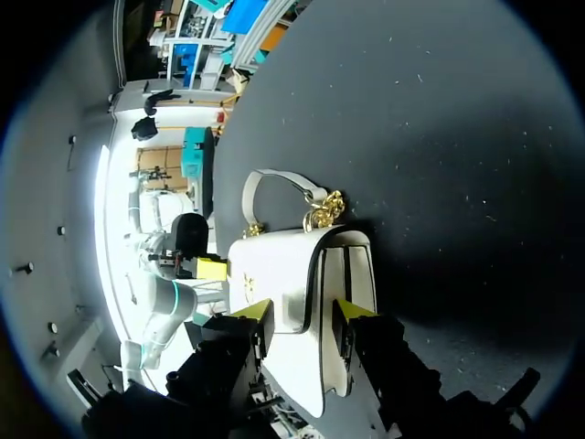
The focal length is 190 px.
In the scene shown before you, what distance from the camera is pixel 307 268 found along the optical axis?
101 millimetres

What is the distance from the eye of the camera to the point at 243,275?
18.8cm

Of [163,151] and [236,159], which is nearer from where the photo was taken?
[236,159]

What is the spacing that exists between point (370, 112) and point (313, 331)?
5.59 inches

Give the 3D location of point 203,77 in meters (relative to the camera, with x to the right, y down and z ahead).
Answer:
(-1.615, -2.431, 2.118)

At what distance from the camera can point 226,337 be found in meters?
0.067

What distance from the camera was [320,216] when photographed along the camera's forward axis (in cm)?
13.9

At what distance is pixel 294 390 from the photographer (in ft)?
0.353

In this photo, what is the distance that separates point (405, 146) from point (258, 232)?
21.2 centimetres

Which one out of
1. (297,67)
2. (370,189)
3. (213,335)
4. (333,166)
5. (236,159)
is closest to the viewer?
(213,335)

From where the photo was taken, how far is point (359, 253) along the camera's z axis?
0.113 m

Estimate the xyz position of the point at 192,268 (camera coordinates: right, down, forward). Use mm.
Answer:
(-148, 55, 225)

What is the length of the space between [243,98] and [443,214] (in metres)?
0.454

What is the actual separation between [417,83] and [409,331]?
151 mm

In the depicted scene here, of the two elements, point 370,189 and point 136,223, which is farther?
point 136,223

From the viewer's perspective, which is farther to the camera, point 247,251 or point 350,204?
point 247,251

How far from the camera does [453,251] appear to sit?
0.074 meters

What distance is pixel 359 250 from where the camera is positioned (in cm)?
11.6

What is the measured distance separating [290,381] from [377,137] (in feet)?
0.605

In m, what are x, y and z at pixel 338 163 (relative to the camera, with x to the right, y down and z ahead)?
(0.027, -0.049, 0.140)

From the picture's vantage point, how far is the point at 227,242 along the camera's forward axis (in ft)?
1.659

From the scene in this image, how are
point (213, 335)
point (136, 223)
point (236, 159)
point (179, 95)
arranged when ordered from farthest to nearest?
point (179, 95) → point (136, 223) → point (236, 159) → point (213, 335)

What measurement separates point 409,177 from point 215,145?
148.3 centimetres
